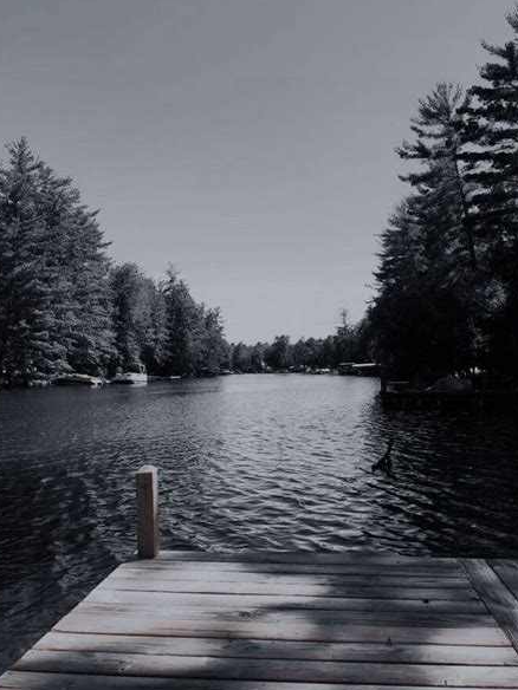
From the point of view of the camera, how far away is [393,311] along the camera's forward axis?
3850cm

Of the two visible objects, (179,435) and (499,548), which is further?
(179,435)

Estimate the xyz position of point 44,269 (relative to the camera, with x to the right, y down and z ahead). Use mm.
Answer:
(-23322, -8144, 56566)

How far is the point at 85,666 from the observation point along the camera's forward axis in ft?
11.5

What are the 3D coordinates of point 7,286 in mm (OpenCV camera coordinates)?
(-26381, -6130, 54664)

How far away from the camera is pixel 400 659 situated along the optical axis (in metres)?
3.51

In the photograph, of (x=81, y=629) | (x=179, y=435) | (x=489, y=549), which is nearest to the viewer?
(x=81, y=629)

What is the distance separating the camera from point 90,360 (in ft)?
223

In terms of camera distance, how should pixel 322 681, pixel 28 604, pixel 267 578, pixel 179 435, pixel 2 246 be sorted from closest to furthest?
pixel 322 681
pixel 267 578
pixel 28 604
pixel 179 435
pixel 2 246

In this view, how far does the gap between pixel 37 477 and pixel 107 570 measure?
7255 millimetres

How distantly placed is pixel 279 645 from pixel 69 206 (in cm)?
6896

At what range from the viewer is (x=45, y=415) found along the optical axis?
2888cm

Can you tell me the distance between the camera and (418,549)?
29.8ft

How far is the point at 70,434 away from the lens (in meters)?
22.3

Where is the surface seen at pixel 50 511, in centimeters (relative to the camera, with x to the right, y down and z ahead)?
(-454, 362, 1127)

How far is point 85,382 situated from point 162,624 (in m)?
61.0

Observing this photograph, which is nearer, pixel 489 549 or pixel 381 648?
pixel 381 648

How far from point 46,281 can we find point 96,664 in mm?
60684

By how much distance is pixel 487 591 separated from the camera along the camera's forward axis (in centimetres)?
461

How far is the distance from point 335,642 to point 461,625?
1041 millimetres

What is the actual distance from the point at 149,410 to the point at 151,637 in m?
29.7

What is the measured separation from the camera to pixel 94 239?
7252cm
